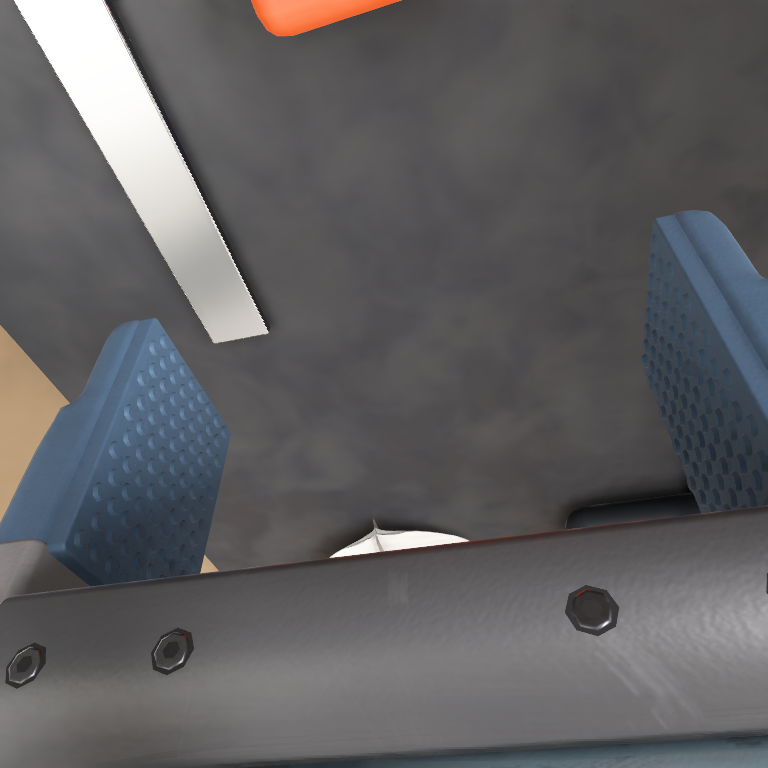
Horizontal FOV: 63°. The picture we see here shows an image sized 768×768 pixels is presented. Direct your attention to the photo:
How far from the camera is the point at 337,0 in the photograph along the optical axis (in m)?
0.162

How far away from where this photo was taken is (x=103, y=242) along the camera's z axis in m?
0.262

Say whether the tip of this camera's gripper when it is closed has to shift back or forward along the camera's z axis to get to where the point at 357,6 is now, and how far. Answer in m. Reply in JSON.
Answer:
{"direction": "forward", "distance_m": 0.033}

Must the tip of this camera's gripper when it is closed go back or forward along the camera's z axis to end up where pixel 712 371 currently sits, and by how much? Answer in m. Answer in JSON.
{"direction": "back", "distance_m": 0.041}

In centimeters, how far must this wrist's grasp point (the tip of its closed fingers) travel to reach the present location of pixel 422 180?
13.1

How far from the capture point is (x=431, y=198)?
248 mm

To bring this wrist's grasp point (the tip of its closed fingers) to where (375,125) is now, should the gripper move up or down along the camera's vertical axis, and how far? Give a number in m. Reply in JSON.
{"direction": "up", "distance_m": 0.085}

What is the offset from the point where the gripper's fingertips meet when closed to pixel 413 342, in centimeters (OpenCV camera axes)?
(0.9, -1.1, 17.1)

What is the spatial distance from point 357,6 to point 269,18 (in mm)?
23

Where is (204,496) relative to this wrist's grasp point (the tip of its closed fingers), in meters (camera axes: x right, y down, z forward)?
(-0.043, 0.033, 0.002)

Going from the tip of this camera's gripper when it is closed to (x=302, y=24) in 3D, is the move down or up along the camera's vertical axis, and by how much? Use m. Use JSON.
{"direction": "up", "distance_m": 0.087}

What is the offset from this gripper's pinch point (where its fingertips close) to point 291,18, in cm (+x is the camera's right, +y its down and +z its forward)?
(-2.9, -8.7, 3.4)

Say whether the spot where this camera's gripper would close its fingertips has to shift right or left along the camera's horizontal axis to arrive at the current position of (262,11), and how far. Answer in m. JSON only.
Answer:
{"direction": "left", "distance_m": 0.037}

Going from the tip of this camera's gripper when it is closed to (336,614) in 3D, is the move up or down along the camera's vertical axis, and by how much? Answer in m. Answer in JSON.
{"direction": "down", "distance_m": 0.033}

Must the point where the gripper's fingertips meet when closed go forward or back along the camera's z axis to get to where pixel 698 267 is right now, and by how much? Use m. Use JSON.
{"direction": "back", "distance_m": 0.033}

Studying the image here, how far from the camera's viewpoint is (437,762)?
55 millimetres

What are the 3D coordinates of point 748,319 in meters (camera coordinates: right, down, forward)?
(0.051, -0.009, 0.087)

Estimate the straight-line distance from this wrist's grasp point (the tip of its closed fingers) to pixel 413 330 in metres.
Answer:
0.167
